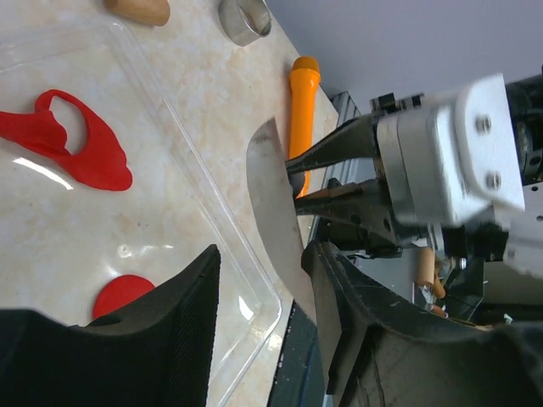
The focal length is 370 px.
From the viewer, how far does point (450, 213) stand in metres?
0.126

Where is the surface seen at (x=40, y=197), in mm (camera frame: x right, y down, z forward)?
(-183, -4, 287)

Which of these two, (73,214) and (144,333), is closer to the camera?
(144,333)

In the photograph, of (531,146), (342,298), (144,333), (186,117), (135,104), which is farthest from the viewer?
(186,117)

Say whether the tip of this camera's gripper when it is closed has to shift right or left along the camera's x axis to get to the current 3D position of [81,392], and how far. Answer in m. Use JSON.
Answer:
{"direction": "left", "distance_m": 0.024}

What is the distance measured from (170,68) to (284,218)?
30.1 centimetres

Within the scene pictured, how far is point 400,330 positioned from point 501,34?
69.0cm

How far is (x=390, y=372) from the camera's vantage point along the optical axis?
0.065 m

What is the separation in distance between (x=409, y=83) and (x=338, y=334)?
0.705m

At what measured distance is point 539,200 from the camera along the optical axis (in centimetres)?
42.2

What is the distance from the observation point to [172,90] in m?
0.406

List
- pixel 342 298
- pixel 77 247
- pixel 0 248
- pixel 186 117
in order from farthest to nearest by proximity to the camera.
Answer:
pixel 186 117, pixel 77 247, pixel 0 248, pixel 342 298

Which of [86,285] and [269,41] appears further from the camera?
[269,41]

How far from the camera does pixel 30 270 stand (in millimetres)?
275

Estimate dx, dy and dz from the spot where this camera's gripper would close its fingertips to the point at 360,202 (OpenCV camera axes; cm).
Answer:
(5.3, -2.0, 6.9)

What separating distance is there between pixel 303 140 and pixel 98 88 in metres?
0.299

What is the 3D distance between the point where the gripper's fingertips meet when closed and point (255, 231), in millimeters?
335

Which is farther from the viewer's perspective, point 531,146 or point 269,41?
point 269,41

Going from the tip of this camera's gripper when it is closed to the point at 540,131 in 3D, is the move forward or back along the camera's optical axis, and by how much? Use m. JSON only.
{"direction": "forward", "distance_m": 0.042}

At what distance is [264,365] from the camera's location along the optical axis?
1.515 feet

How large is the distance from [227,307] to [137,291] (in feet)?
0.406

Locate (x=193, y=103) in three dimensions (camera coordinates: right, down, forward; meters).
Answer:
(-0.091, -0.118, 0.428)

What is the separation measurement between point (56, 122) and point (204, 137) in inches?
7.11

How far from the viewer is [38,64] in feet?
0.982

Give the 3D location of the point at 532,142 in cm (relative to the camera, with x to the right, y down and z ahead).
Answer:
(14.0, -3.3, 19.4)

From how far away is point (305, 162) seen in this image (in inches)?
9.54

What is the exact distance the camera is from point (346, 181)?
2.323 feet
